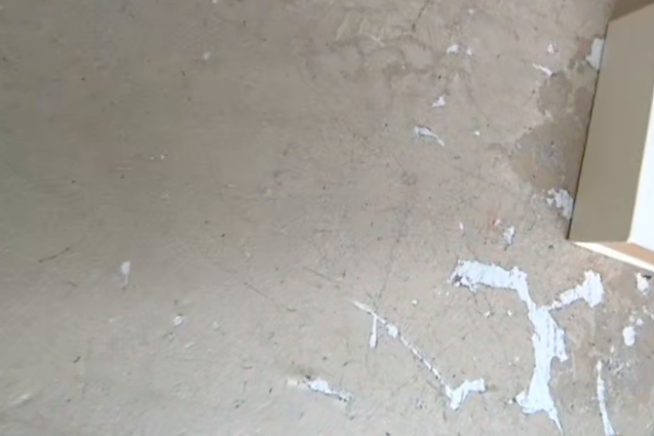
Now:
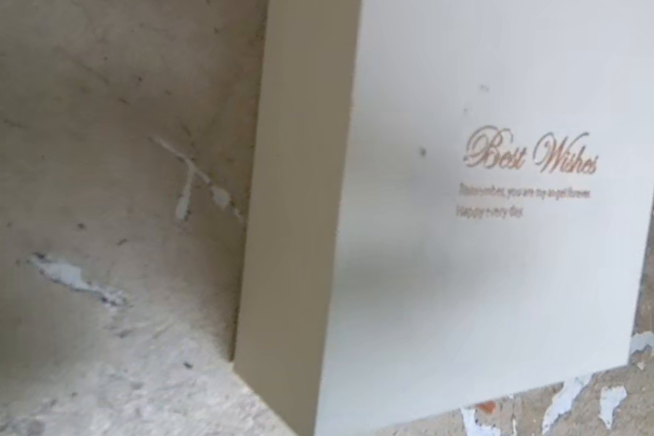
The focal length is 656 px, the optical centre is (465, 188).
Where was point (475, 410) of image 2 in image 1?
out of view
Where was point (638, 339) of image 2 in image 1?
out of view
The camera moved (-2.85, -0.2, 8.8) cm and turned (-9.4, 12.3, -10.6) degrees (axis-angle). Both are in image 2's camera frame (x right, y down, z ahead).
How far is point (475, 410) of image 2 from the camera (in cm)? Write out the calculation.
In image 1: out of view, so can't triangulate
Depth ≈ 18.8 cm
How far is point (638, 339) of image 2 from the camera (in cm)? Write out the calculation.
In image 1: out of view, so can't triangulate
Depth ≈ 23.9 cm
